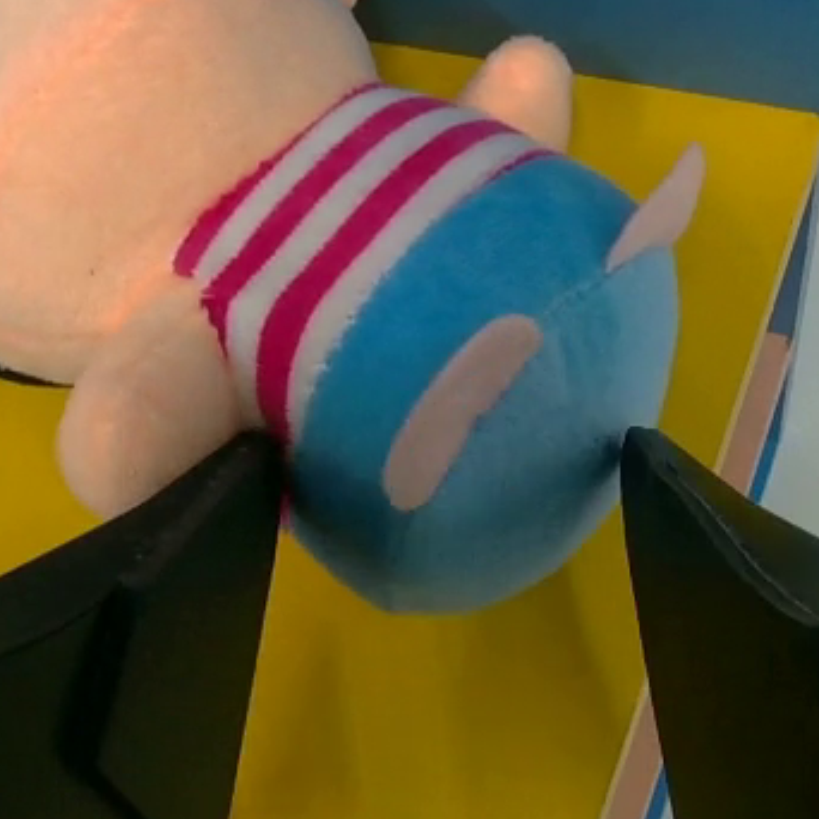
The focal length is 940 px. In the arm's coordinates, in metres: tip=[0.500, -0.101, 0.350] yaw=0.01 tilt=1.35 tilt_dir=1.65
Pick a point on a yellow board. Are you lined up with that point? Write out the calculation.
Yellow board: pixel (425, 757)
Going straight down, the gripper lands at: (446, 454)
Offset right in the image ≈ -0.018 m
Offset up in the image ≈ -0.042 m
Image right, in the arm's axes = (cos(yaw), sin(yaw)) = (cos(0.01), sin(0.01)) = (1.000, 0.010)
Image up, in the arm's axes = (-sin(yaw), cos(yaw)) = (-0.010, 1.000)
Move = offset right * image right + offset up * image up = -0.018 * (1.000, 0.010) + (-0.042) * (-0.010, 1.000) = (-0.018, -0.042) m
Target = tip + move = (0.500, -0.101) + (-0.018, -0.042) = (0.482, -0.143) m
Distance to move = sqrt((-0.018)^2 + (-0.042)^2) = 0.046 m
Lined up (within 0.02 m)? 0.046 >= 0.02, so no
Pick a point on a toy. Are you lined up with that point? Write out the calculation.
Toy: pixel (89, 140)
Going straight down, the gripper lands at: (446, 454)
Offset right in the image ≈ -0.036 m
Offset up in the image ≈ 0.031 m
Image right, in the arm's axes = (cos(yaw), sin(yaw)) = (cos(0.01), sin(0.01)) = (1.000, 0.010)
Image up, in the arm's axes = (-sin(yaw), cos(yaw)) = (-0.010, 1.000)
Move = offset right * image right + offset up * image up = -0.036 * (1.000, 0.010) + 0.031 * (-0.010, 1.000) = (-0.036, 0.031) m
Target = tip + move = (0.500, -0.101) + (-0.036, 0.031) = (0.464, -0.070) m
Distance to move = sqrt((-0.036)^2 + 0.031^2) = 0.048 m
Lined up (within 0.02 m)? 0.048 >= 0.02, so no
